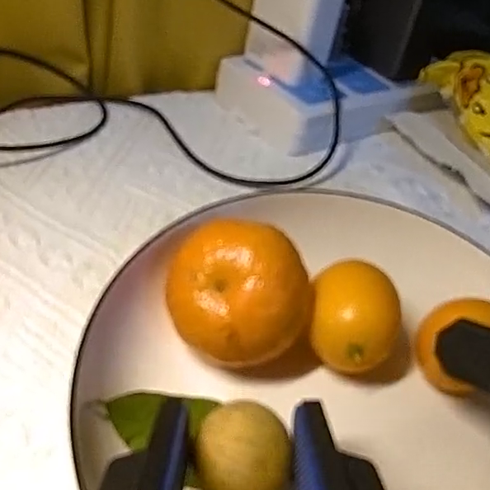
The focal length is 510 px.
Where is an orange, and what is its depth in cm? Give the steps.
Pixel: (238, 282)
Edges: (231, 367), (244, 219)
Size in pixels = sqrt((244 - 231)^2 + (367 - 219)^2) = 149 px
Real size: about 4.3 cm
Distance from the camera = focal length * real size / size in pixels = 510 * 4.3 / 149 = 14.7 cm
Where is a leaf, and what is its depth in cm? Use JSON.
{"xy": [133, 412], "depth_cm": 13.3}
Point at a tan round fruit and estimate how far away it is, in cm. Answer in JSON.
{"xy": [242, 445], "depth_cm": 10.7}
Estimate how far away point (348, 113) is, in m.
0.259
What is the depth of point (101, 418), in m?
0.123
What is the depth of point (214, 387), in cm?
15.3
